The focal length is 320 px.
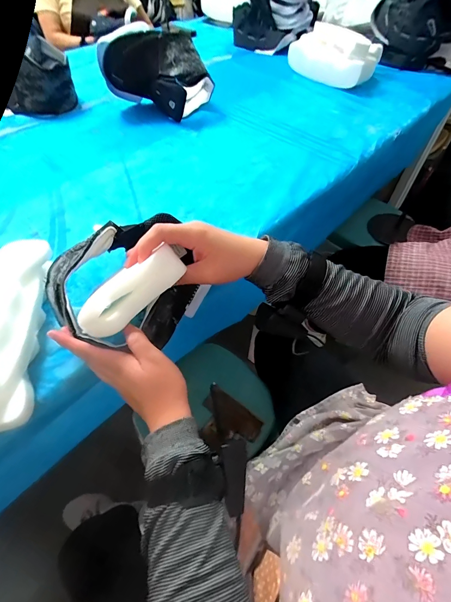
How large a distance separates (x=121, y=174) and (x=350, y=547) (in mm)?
727

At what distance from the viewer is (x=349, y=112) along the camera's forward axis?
37.64 inches

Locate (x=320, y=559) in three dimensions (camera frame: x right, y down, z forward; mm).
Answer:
(69, 189, 232)

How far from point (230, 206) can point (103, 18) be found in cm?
136.5

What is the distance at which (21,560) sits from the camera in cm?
86.5

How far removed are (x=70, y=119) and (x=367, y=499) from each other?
1.05 m

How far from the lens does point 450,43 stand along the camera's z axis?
4.565ft

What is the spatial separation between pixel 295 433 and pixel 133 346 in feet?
1.23

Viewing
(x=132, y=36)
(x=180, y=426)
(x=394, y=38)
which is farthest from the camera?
(x=394, y=38)

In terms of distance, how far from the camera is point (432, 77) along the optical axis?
3.785 ft

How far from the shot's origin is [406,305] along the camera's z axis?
15.26 inches

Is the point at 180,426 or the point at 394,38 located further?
the point at 394,38

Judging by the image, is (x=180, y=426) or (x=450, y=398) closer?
(x=450, y=398)

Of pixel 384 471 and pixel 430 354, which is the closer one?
pixel 384 471

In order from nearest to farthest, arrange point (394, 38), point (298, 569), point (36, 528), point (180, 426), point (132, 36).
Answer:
point (298, 569)
point (180, 426)
point (132, 36)
point (36, 528)
point (394, 38)

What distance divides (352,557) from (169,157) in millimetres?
795

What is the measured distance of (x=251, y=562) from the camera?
368mm

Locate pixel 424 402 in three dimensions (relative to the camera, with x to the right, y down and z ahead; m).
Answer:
(0.178, 0.090, 0.284)

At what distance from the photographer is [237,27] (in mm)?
1168

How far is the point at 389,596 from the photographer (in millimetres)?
183

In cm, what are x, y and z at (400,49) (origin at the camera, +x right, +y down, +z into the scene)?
(64.3, -92.5, 117.0)

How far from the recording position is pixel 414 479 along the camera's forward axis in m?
0.23

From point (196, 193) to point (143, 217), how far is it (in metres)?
0.12
